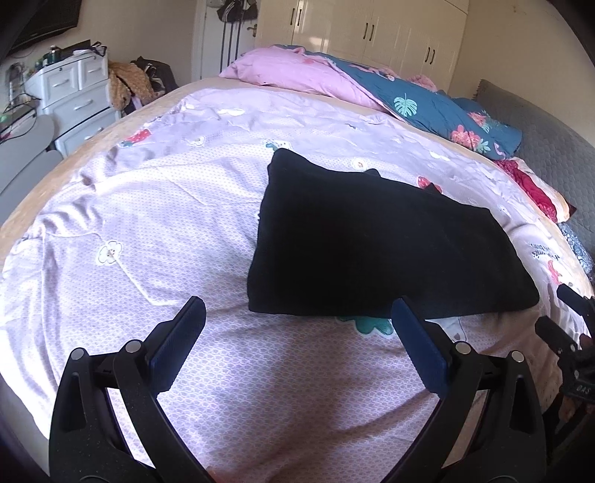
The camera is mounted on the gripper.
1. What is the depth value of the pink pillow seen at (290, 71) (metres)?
Close to 0.913 metres.
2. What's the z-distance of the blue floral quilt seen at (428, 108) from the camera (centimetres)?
The depth is 81.9 centimetres.
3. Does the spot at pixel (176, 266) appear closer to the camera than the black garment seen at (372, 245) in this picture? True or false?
true
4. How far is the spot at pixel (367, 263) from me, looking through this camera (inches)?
It's roughly 8.2 inches from the lens.
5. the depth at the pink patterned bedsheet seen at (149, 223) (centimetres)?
The pink patterned bedsheet seen at (149, 223) sits about 21.3 centimetres away.
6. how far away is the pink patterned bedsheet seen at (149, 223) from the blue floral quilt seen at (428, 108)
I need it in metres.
Roughly 1.144 metres in a straight line.
